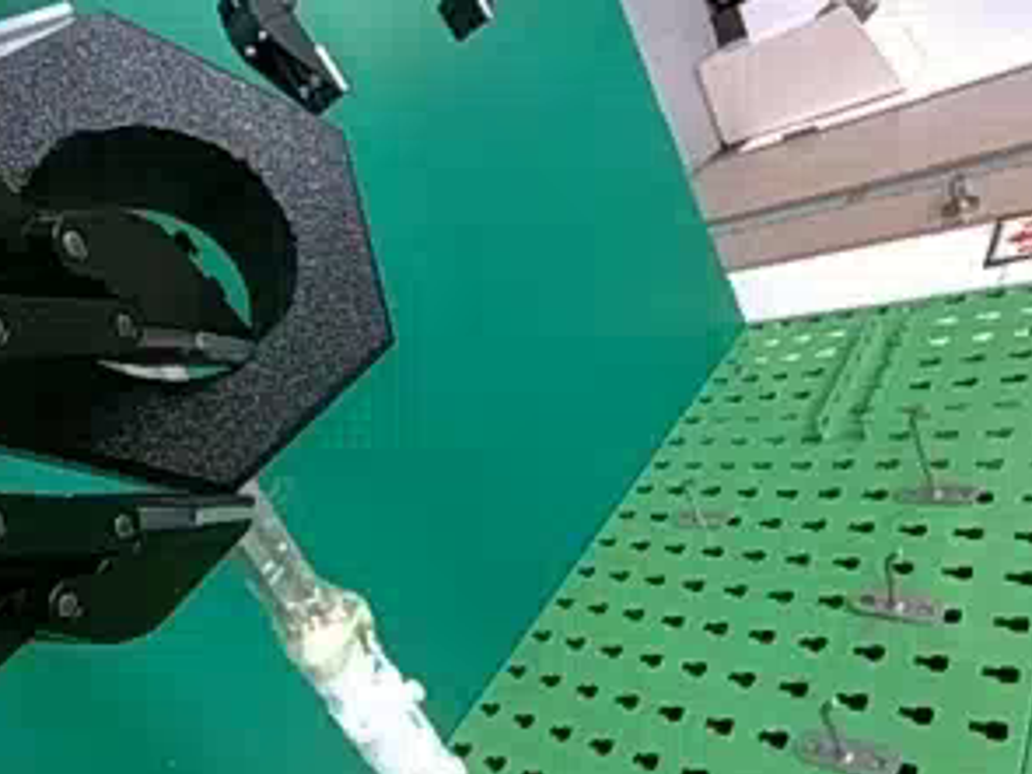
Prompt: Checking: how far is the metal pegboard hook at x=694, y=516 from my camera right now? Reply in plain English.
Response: The depth of the metal pegboard hook at x=694, y=516 is 0.894 m.

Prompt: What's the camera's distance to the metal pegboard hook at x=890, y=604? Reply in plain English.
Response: Measured from the camera, the metal pegboard hook at x=890, y=604 is 0.665 m away.

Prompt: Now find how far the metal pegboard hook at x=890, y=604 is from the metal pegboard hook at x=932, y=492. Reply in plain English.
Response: The distance from the metal pegboard hook at x=932, y=492 to the metal pegboard hook at x=890, y=604 is 0.150 m.

